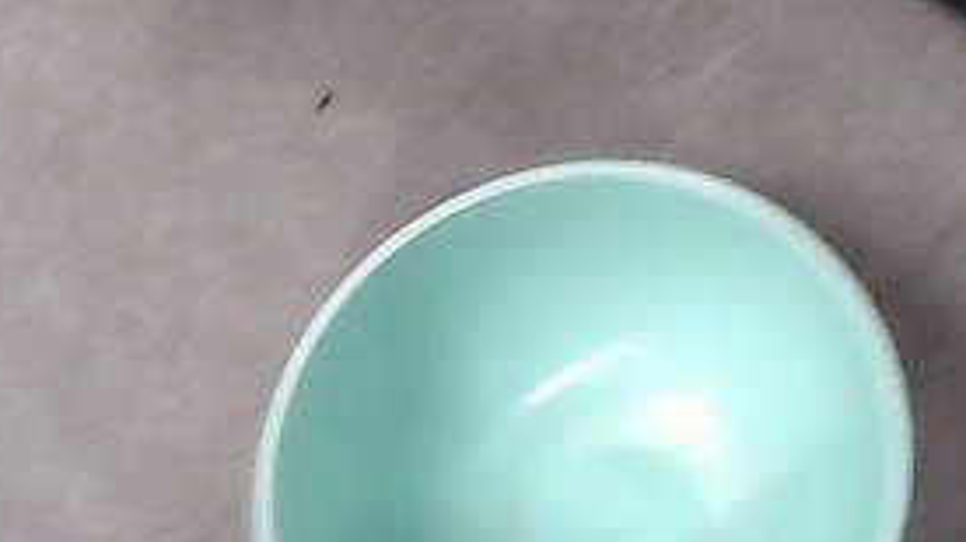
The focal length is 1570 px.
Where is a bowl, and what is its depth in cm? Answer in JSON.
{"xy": [582, 473], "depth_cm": 33.9}
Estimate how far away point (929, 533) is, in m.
0.318
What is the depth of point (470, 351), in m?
0.332
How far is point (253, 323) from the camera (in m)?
0.378
